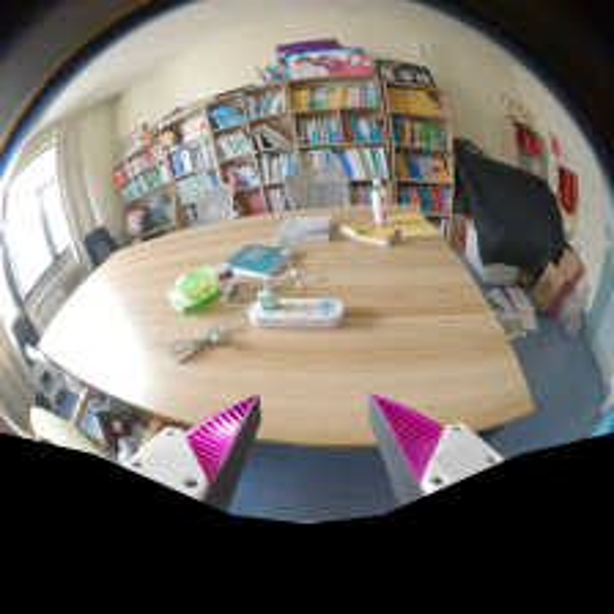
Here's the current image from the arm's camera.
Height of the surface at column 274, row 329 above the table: 0.0 cm
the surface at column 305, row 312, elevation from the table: 3.2 cm
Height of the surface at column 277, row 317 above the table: 3.0 cm
